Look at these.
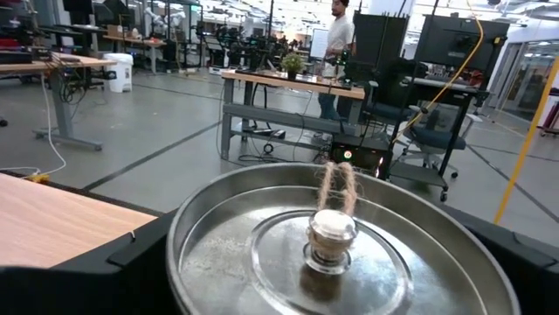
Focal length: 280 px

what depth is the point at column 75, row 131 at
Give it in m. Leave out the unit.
2.86
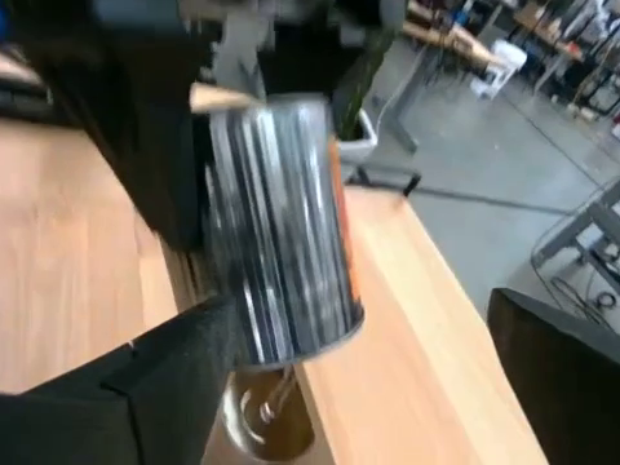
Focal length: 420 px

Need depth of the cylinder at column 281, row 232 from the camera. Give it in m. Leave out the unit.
0.14
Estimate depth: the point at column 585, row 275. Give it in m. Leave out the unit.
2.76
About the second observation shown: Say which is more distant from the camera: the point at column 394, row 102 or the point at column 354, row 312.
point at column 394, row 102
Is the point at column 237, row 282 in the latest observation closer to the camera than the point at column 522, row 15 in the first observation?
Yes
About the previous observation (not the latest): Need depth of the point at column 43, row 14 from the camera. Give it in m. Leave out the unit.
4.12
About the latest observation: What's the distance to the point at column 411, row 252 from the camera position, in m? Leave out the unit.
0.41
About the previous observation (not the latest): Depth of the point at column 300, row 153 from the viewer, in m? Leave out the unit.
2.89
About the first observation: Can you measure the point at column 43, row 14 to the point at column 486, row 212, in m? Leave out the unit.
6.14
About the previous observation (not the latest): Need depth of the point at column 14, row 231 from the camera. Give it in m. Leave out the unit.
0.18
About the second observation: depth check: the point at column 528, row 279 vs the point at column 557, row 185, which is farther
point at column 557, row 185
